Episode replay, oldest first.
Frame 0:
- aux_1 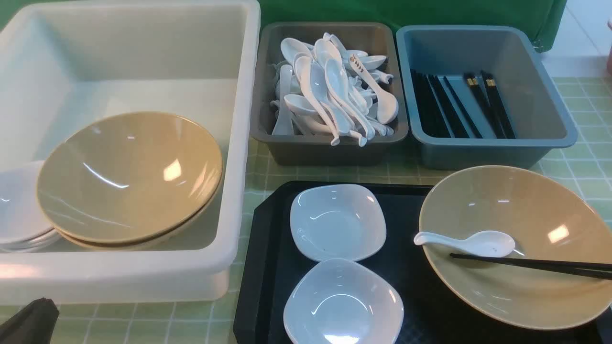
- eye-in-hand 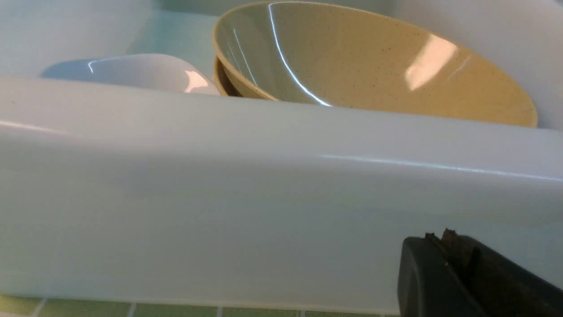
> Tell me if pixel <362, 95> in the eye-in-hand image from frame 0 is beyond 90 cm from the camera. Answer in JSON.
{"result": false}
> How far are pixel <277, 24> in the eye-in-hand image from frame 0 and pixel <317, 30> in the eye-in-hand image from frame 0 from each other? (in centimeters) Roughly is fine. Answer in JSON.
{"result_cm": 4}
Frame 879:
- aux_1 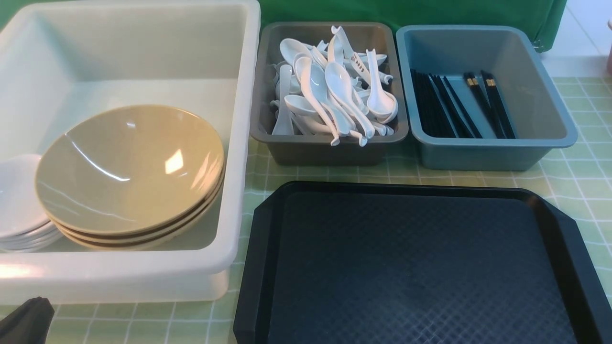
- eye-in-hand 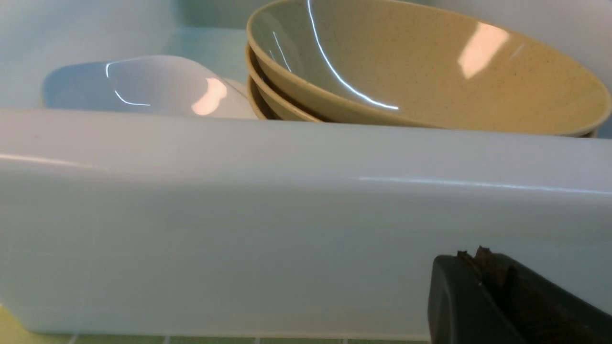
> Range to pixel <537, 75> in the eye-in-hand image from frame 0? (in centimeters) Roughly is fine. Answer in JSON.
{"result_cm": 29}
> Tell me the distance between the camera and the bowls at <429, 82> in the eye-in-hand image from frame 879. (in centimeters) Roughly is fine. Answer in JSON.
{"result_cm": 37}
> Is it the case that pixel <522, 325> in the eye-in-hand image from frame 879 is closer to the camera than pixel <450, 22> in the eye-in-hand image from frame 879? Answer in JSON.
{"result": true}
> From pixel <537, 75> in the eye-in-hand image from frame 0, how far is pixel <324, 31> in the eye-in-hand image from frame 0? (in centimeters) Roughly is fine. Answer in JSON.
{"result_cm": 17}
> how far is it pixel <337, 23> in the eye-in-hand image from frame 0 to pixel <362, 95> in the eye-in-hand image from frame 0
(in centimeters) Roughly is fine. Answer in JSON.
{"result_cm": 7}
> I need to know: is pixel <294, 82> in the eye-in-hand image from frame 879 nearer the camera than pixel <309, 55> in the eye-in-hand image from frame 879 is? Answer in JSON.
{"result": true}
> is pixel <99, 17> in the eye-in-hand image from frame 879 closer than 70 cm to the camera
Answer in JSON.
{"result": true}
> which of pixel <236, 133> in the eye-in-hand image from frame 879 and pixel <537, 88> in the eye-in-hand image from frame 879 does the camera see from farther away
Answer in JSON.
{"result": "pixel <537, 88> in the eye-in-hand image from frame 879"}
